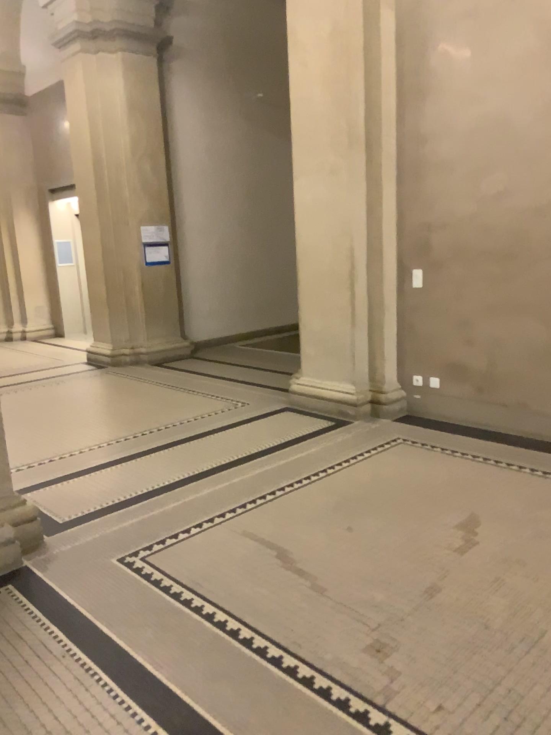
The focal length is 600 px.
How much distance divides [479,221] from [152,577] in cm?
338

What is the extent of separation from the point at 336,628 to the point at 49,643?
1.12 meters

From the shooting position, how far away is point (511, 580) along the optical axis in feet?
8.67

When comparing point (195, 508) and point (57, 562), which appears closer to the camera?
point (57, 562)

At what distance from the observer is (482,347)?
4664 mm

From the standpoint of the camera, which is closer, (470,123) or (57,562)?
(57,562)

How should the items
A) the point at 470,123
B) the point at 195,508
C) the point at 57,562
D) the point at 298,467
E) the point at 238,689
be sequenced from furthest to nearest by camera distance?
the point at 470,123 > the point at 298,467 > the point at 195,508 > the point at 57,562 > the point at 238,689

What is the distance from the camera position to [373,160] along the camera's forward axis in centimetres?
485

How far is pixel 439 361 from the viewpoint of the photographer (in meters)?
4.98

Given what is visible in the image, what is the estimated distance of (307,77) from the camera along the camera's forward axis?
481cm

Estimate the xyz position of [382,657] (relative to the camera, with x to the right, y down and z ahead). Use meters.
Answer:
(0.39, 1.08, 2.18)

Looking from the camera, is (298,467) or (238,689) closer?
(238,689)

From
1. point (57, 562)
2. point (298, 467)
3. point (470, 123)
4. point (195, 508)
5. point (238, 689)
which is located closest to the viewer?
point (238, 689)

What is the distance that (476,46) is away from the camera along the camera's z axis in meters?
4.29

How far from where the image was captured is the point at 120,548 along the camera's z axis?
307 cm

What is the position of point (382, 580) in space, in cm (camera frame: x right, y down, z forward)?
(48, 98, 267)

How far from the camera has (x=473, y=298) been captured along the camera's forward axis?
4641 mm

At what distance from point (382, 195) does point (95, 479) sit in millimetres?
3066

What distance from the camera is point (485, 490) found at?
3543 millimetres

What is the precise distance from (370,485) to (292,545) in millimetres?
868

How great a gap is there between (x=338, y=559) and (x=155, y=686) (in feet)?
3.49

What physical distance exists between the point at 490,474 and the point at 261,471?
1.47 meters

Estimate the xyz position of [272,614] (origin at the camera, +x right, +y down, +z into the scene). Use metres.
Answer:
(-0.01, 1.04, 2.47)
